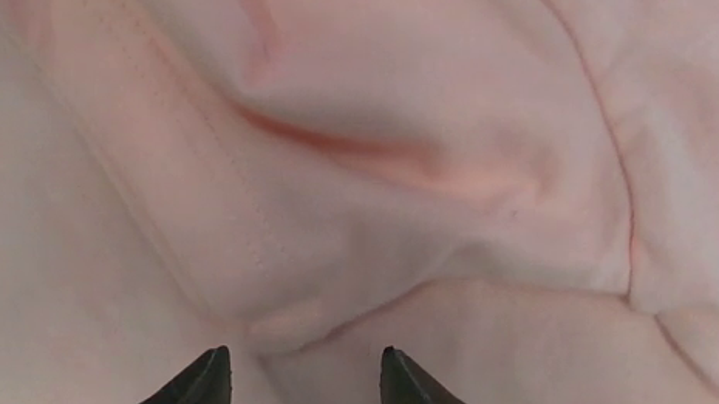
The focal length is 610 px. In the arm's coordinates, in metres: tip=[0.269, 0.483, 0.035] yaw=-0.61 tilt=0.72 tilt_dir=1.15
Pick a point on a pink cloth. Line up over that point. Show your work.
Pink cloth: pixel (113, 143)
Spot straight below the gripper: (315, 345)
Gap right in the picture ≈ -0.056 m
Gap up in the picture ≈ 0.054 m
Picture right, in the arm's axes = (cos(yaw), sin(yaw)) = (cos(-0.61), sin(-0.61)) = (0.820, -0.573)
Picture up, in the arm's axes = (-sin(yaw), cos(yaw)) = (0.573, 0.820)
Move = gap right × picture right + gap up × picture up = -0.056 × (0.820, -0.573) + 0.054 × (0.573, 0.820) = (-0.015, 0.076) m
New position = tip + move = (0.269, 0.483) + (-0.015, 0.076) = (0.254, 0.559) m
Distance to move = √((-0.015)² + 0.076²) = 0.077 m
Lined up to begin with (within 0.02 m)? 0.077 ≥ 0.02, so no
